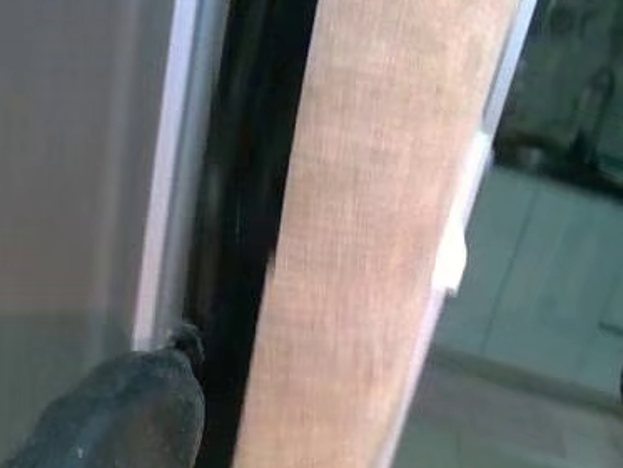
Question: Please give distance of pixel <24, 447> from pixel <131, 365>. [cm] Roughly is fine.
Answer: ~2 cm

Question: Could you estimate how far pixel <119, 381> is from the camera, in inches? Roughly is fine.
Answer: ~3 in

